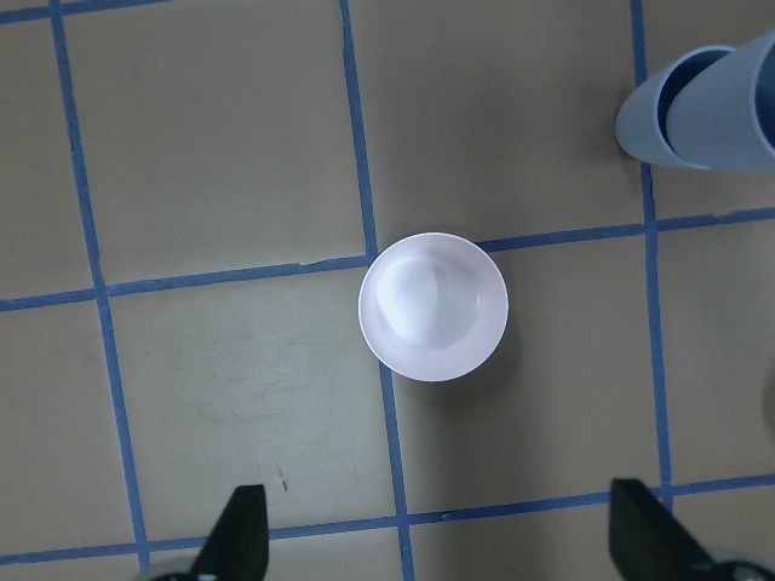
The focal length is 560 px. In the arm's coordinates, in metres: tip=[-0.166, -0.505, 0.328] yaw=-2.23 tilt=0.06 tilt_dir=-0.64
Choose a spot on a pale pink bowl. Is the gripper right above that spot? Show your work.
Pale pink bowl: at (432, 306)
Going straight down, the gripper lands at: (408, 337)
Offset right in the picture ~ 0.022 m
Offset up in the picture ~ 0.027 m
Picture right, in the arm's axes = (cos(yaw), sin(yaw)) = (cos(-2.23), sin(-2.23)) = (-0.612, -0.790)
Picture up, in the arm's axes = (-sin(yaw), cos(yaw)) = (0.790, -0.612)
Move = offset right * picture right + offset up * picture up = 0.022 * (-0.612, -0.790) + 0.027 * (0.790, -0.612) = (0.008, -0.034) m
Target = tip + move = (-0.166, -0.505) + (0.008, -0.034) = (-0.158, -0.539) m
Length of the move = sqrt(0.008**2 + (-0.034)**2) = 0.035 m
Lined up (within 0.02 m)? 0.035 >= 0.02, so no
